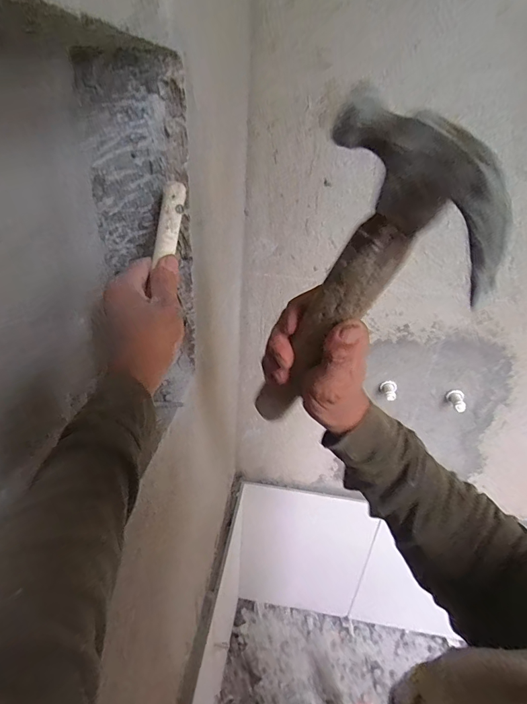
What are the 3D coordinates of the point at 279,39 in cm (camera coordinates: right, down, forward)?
(2.4, -48.1, 61.3)

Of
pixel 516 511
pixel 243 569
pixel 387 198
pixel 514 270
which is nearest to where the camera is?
pixel 387 198

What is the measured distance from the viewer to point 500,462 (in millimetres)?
954

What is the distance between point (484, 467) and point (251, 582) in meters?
0.899

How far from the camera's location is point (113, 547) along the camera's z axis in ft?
0.829

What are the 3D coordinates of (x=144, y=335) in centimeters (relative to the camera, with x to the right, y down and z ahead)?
(-10.0, -1.4, 33.2)

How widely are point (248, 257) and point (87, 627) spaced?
65.1cm

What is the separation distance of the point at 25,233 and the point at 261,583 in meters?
1.433

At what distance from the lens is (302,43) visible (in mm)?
610

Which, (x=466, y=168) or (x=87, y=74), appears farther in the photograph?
(x=87, y=74)

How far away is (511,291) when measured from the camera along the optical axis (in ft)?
2.383

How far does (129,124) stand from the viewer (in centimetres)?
38.0

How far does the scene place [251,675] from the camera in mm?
1214

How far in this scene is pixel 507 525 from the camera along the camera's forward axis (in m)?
0.352

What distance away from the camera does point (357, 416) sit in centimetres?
33.8

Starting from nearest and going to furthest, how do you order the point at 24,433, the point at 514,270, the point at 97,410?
the point at 97,410 < the point at 24,433 < the point at 514,270

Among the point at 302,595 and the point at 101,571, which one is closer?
the point at 101,571

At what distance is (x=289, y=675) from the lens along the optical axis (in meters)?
1.236

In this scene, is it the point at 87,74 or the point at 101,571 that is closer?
the point at 101,571

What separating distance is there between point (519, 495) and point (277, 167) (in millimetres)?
972

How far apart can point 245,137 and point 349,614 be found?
1492mm

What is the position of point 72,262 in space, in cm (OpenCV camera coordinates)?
(-18.3, -8.6, 38.1)
